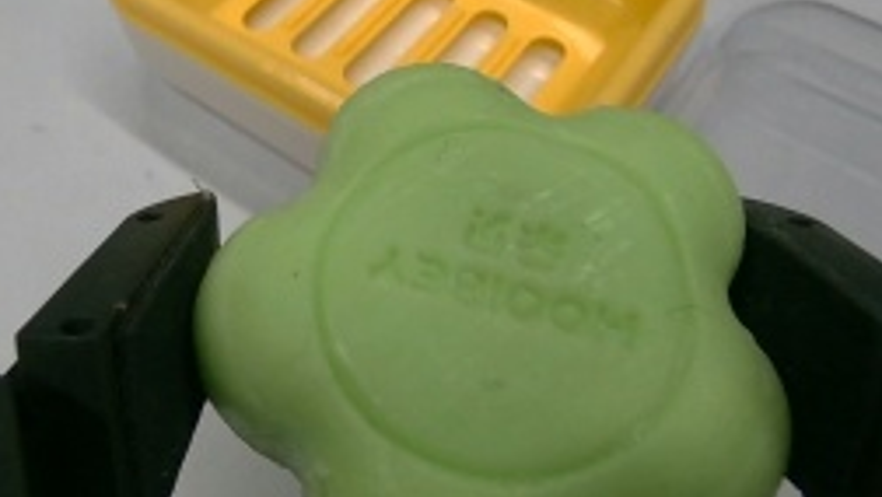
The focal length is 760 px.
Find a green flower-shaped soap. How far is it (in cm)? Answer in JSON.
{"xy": [484, 358], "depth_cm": 6.9}
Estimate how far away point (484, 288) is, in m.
0.07
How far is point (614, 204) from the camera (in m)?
0.07
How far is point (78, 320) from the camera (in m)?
0.07
